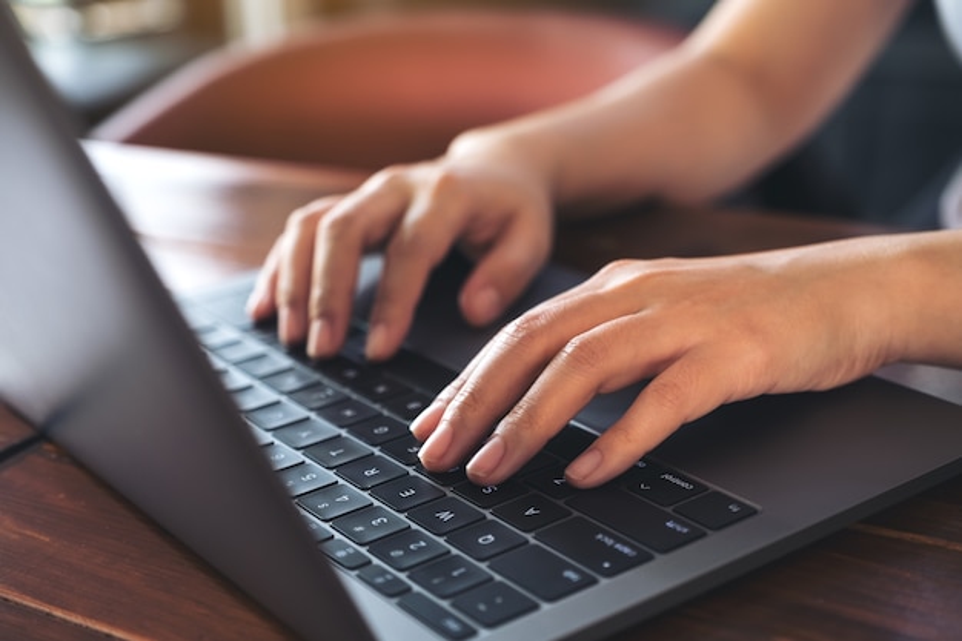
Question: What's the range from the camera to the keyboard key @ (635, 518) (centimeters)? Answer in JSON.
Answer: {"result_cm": 49.4}

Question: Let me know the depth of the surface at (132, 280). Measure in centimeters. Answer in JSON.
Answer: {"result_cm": 41.7}

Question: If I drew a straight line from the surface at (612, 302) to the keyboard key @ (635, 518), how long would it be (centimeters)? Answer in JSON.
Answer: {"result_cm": 9.0}

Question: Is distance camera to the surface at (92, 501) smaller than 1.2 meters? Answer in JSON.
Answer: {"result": true}

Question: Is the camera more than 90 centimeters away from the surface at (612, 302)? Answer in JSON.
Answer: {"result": false}

